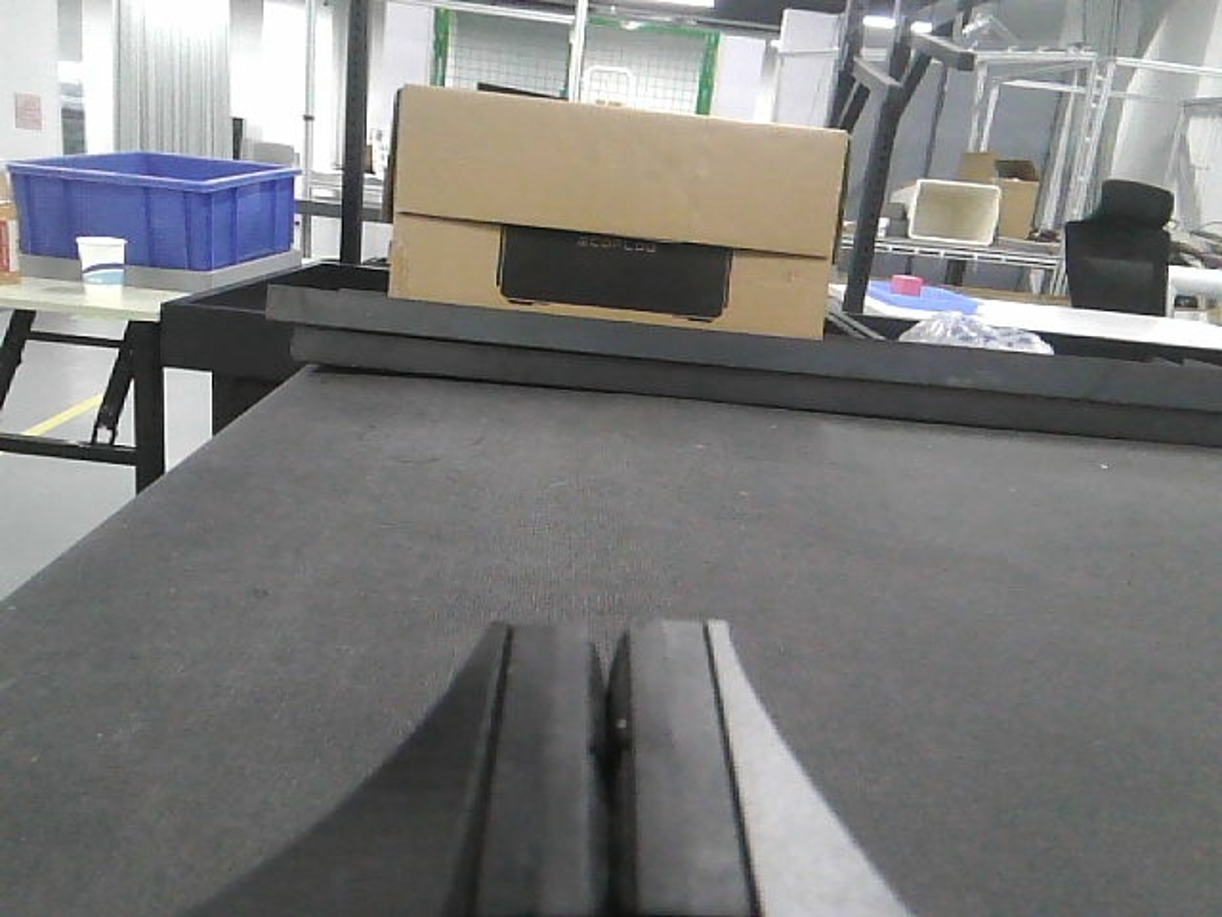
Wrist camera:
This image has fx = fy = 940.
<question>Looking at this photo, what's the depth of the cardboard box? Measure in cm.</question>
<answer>93.0 cm</answer>
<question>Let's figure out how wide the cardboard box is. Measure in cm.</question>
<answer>20.7 cm</answer>
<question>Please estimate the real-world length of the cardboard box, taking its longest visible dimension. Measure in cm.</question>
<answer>45.2 cm</answer>
